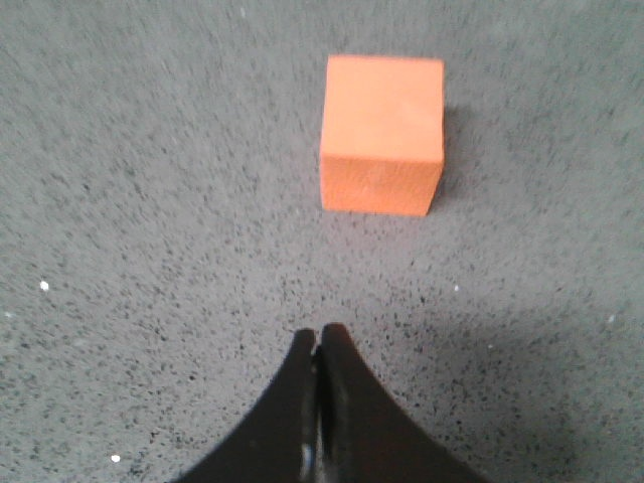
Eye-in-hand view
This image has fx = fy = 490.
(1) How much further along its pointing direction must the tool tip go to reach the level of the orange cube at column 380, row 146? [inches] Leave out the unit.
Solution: 5.2
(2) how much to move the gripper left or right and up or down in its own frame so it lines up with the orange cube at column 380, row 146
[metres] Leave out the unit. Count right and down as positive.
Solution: (0.025, -0.026)
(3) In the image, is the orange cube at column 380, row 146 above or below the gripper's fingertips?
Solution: above
